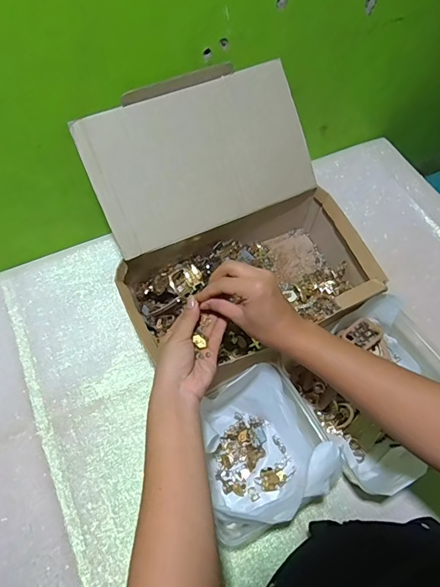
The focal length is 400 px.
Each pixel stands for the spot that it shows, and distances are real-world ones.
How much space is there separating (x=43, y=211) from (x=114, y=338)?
0.775ft

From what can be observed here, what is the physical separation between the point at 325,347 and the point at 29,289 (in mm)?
494

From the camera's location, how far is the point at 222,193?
1.932 ft

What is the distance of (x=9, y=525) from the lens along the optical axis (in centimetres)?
48.8

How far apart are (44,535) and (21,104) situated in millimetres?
520

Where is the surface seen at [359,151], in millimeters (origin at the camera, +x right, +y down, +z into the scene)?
(280, -285, 803)

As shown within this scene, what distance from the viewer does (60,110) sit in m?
0.505

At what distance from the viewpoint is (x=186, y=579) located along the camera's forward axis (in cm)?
29.6

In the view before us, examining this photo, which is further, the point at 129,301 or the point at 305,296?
the point at 305,296

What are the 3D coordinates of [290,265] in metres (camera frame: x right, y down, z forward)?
(0.119, -0.047, 0.674)

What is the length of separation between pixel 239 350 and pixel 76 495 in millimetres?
279

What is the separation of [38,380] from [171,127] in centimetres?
40.6

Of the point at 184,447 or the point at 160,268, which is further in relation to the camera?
the point at 160,268

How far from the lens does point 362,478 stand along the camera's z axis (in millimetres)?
495

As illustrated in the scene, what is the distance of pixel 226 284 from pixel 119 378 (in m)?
0.261

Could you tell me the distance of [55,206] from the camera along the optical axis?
63.8 cm

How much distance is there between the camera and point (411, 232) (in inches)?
27.33

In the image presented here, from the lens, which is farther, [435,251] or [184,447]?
[435,251]

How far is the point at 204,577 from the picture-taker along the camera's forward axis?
1.003 feet

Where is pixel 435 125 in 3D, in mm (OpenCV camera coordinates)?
(477, -372, 882)

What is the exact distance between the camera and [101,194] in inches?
21.12

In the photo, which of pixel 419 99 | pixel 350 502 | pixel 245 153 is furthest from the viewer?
pixel 419 99

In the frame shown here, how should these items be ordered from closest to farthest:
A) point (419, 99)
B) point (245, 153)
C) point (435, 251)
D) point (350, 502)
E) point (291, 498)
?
1. point (291, 498)
2. point (350, 502)
3. point (245, 153)
4. point (435, 251)
5. point (419, 99)
